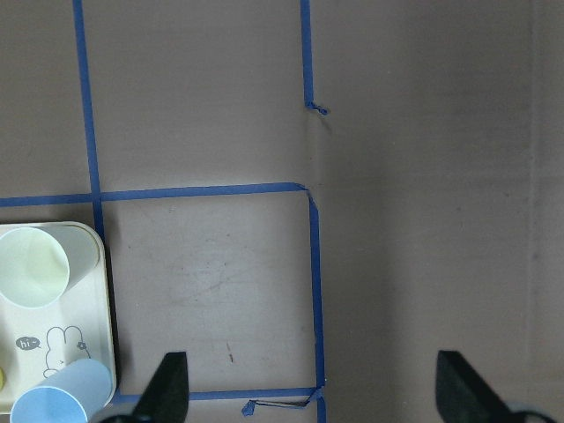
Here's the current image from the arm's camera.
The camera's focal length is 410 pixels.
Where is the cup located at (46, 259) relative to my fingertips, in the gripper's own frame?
The hand-frame displacement from the fingertips to the cup located at (46, 259) is 28.4 centimeters left, 2.9 centimeters down and 29.8 centimeters forward.
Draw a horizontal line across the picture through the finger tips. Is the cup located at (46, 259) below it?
No.
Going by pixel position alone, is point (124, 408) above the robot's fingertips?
No.
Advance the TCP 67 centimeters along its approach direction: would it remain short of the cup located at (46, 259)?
No
